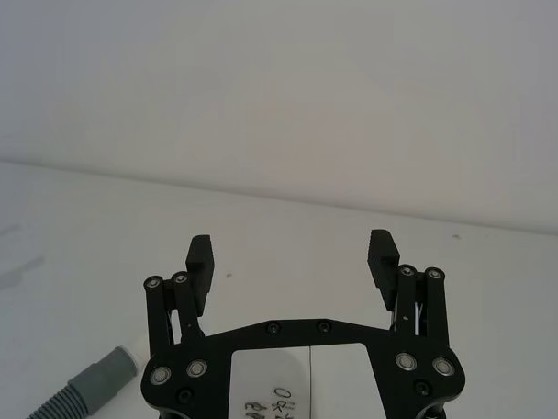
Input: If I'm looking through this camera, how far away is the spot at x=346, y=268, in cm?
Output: 35.7cm
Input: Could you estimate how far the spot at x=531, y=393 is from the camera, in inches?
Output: 10.1in
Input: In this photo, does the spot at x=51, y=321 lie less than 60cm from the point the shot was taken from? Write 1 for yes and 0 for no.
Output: 1
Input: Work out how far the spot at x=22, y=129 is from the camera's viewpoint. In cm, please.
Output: 47.6cm
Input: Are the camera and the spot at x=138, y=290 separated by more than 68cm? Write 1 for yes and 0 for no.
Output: 0
